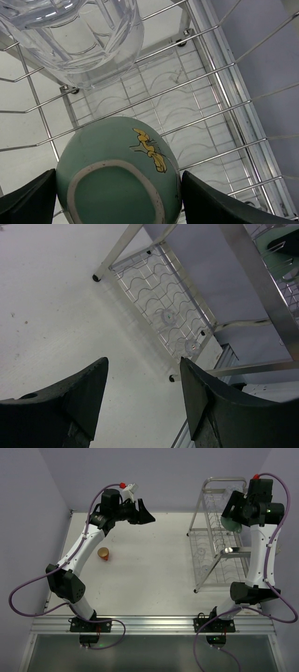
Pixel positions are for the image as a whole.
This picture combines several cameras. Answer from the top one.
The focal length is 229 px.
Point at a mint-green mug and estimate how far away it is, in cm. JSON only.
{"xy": [116, 193], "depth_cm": 11.7}
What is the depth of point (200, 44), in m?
0.449
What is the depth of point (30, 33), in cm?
10.4
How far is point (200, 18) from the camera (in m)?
0.487
